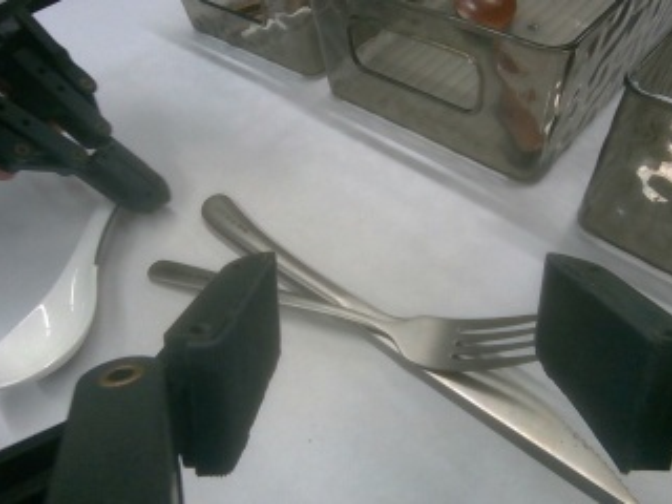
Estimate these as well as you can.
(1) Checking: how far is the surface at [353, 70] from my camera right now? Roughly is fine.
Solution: ~26 cm.
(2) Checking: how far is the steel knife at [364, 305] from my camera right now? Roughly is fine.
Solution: ~21 cm.
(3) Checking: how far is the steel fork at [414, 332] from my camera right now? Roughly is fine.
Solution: ~19 cm.
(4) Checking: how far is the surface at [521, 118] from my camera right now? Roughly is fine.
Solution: ~20 cm.
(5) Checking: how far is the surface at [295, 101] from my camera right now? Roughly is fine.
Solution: ~31 cm.
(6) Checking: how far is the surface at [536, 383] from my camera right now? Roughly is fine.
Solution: ~17 cm.
